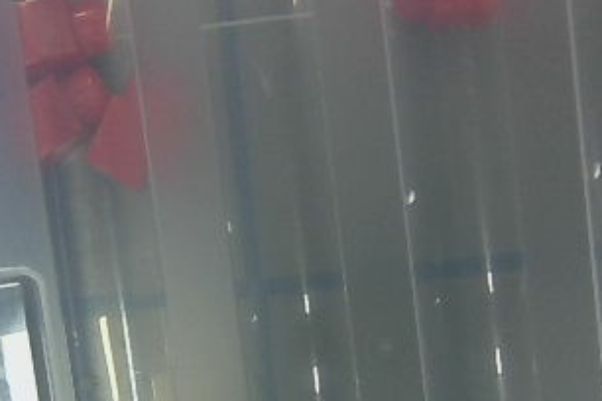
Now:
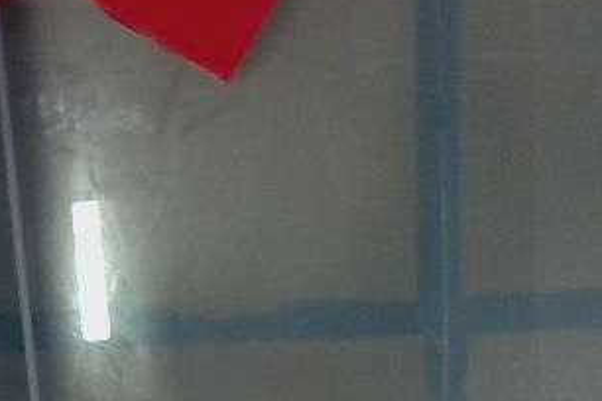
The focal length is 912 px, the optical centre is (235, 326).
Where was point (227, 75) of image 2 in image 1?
[139, 187]
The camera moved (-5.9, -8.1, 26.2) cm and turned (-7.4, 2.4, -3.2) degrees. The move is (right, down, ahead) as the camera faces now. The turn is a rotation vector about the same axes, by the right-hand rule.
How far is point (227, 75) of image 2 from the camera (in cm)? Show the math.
Same point in image 1: (139, 187)
Lens distortion: small
With the camera's turn undone = (139, 187) rotated by (7.4, -2.4, 3.2) degrees = (108, 56)
Parallax in x = 108 - 227 = -119 px
Pixels from centre = 108 - 235 = -127 px
Depth = (focal length * move right - pixels from centre * move ahead) / parallax = (912 * (-5.9) - (-127) * 26.2) / (-119) = (-5380.8 - (-3327.4)) / (-119) = -2053.4 / (-119) = 17.3 cm
